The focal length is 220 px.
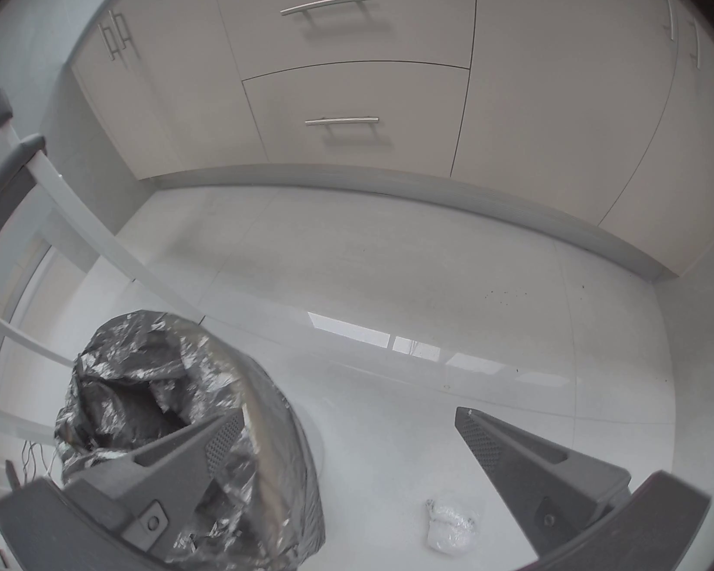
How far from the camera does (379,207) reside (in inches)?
22.12

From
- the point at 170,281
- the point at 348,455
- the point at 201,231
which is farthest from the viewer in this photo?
the point at 201,231

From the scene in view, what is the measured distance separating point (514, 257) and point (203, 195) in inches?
39.09

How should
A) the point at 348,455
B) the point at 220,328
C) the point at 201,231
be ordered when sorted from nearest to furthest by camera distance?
the point at 348,455 → the point at 220,328 → the point at 201,231

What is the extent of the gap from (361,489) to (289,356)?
24.2 cm

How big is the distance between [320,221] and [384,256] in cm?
19.5

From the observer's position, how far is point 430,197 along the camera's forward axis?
547 mm

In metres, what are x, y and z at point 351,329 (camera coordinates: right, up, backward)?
(-0.009, -0.076, -0.388)

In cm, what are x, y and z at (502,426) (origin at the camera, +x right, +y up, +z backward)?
(5.4, -5.0, -6.4)

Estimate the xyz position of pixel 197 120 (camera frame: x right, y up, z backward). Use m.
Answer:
(-0.422, 0.457, -0.443)

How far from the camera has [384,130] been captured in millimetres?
398

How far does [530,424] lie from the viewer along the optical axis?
10.71 inches

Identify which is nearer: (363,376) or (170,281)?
(363,376)

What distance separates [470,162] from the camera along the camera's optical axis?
0.393 metres

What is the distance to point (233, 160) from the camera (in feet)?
1.800

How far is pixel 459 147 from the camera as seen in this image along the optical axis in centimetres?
37.8

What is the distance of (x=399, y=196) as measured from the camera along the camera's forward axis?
0.581m

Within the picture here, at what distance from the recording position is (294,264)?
478 millimetres

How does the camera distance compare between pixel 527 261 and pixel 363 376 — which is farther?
pixel 527 261

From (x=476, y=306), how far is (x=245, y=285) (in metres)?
0.474

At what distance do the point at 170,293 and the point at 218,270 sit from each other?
0.164m

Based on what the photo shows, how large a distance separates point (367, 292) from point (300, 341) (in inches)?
6.05

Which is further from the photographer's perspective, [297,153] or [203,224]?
[203,224]
